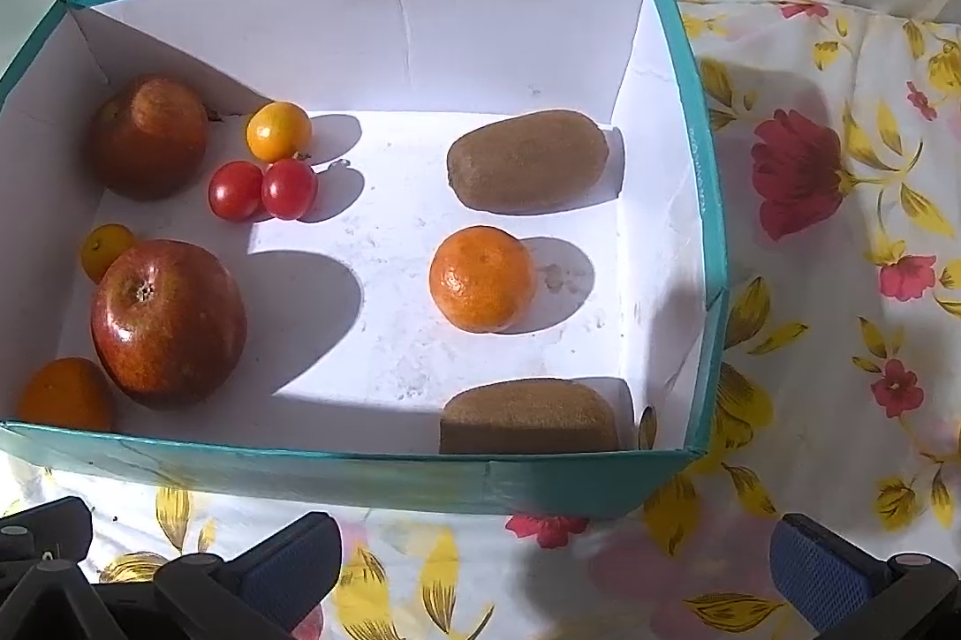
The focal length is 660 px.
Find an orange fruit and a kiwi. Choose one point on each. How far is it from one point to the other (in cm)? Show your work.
Orange fruit: pixel (482, 270), depth ~ 26.2 cm
Kiwi: pixel (517, 417), depth ~ 24.5 cm
Difference across the image ~ 5.9 cm
Depth difference = 26.2 - 24.5 = 1.7 cm
Distance = sqrt(difference across the image**2 + depth difference**2) = sqrt(5.9**2 + 1.7**2) = 6.1 cm
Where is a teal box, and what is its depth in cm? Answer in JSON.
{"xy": [404, 47], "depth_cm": 28.2}
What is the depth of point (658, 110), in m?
0.249
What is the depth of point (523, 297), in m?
0.269
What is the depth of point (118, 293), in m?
0.222
